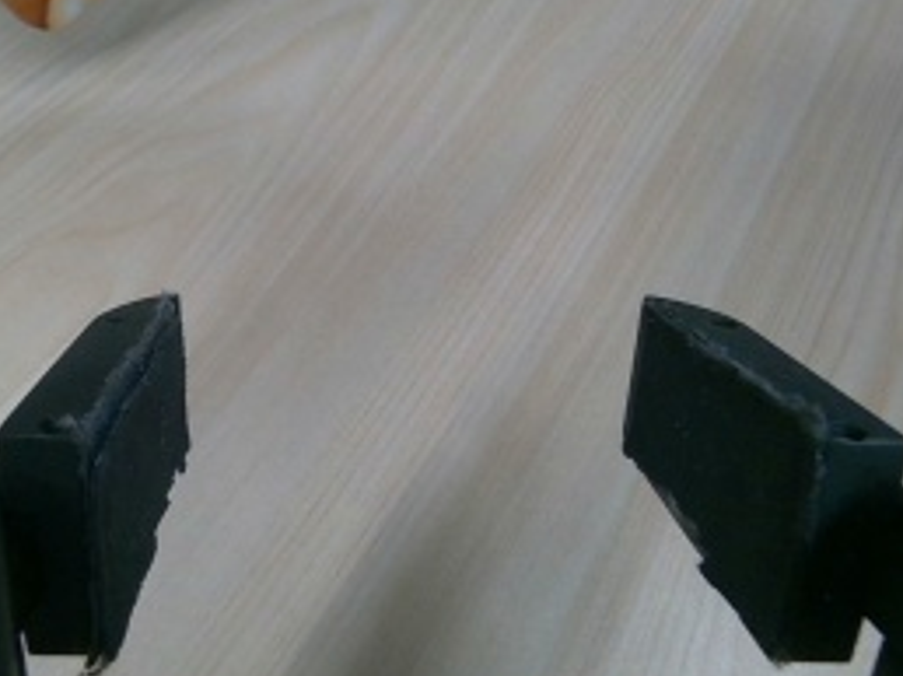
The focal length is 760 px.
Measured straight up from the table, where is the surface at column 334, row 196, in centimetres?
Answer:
Its height is 0.0 cm.
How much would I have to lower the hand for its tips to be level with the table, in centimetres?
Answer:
The tips are 5.4 cm up.
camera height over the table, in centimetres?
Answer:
It's 15.4 cm up.
